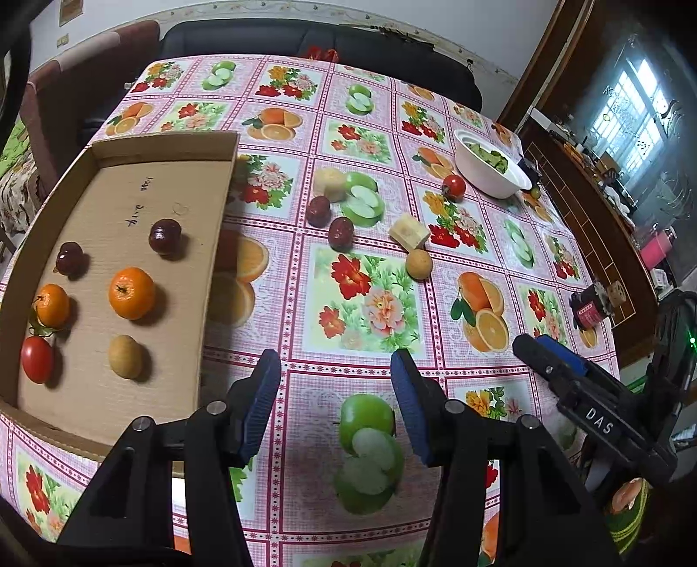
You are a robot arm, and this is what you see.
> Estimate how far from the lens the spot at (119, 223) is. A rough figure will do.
187 mm
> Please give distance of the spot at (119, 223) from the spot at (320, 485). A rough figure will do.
272 mm
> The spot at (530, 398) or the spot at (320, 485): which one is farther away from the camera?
The spot at (530, 398)
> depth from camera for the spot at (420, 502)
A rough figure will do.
137 mm
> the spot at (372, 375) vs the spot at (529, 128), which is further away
The spot at (529, 128)
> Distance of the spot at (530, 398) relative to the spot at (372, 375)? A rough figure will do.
177 mm
